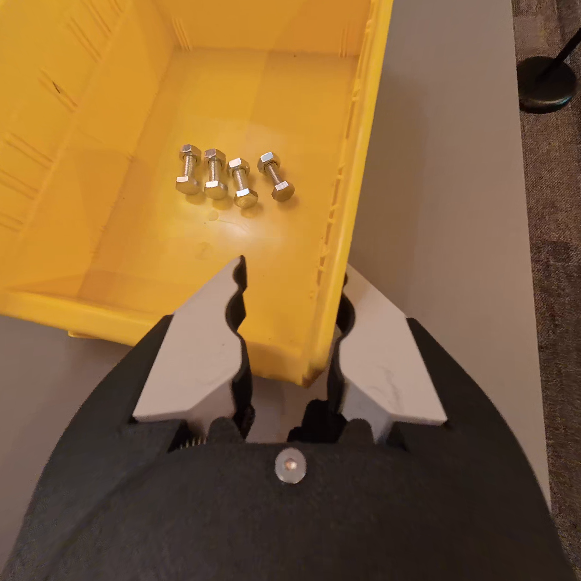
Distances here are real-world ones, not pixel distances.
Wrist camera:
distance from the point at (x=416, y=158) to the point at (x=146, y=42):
25.3 centimeters.
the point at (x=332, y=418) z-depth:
17.0 centimeters.
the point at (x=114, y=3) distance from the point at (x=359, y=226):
25.2 centimeters.
